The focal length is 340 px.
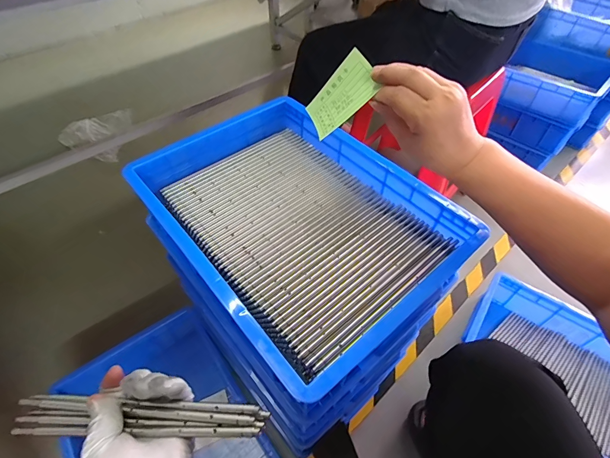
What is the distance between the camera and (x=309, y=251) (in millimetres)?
455

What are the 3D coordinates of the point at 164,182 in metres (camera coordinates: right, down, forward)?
(-0.221, -0.074, 0.541)

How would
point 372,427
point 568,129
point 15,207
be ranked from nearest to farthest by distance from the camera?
point 372,427 < point 568,129 < point 15,207

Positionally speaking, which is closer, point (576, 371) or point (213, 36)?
point (576, 371)

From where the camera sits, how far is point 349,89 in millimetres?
408

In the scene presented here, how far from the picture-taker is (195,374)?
2.972 feet

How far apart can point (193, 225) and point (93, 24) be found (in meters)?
2.036

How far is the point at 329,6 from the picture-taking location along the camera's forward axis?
2447 millimetres

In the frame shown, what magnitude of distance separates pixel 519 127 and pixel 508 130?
0.036m

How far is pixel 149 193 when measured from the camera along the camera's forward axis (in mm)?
455

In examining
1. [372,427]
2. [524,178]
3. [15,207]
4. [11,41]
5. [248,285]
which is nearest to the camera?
[524,178]

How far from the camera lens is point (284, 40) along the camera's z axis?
1810 mm

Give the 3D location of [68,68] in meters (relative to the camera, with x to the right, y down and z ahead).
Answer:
(-1.319, -0.899, 1.916)

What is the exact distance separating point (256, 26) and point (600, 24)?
62.91 inches

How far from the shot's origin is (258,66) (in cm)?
199.2

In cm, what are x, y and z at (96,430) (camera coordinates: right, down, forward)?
(-17.3, 16.6, 28.4)

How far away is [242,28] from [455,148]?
81.55 inches

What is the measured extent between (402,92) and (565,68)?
128.9 cm

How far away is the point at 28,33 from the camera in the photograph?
1749 millimetres

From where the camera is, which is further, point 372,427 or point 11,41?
point 11,41

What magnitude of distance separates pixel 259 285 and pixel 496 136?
1.154 meters

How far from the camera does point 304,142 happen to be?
0.600 metres

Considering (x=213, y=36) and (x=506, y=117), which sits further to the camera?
(x=213, y=36)
